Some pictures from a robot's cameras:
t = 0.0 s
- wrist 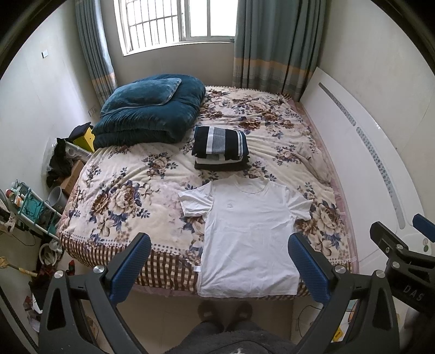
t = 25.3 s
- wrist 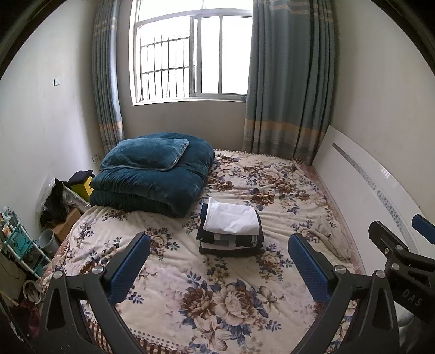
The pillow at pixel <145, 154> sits 102.9 centimeters from the camera.
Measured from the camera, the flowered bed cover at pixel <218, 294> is 58.4 centimeters away.
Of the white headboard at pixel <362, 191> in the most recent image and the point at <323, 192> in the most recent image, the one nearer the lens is the white headboard at pixel <362, 191> in the most recent image.
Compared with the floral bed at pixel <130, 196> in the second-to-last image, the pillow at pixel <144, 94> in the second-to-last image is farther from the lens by 17.7 centimeters.
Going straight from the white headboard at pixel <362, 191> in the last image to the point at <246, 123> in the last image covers 121.5 centimeters.
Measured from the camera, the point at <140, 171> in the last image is 93.6 centimeters away.
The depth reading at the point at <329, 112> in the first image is 107.6 centimeters.
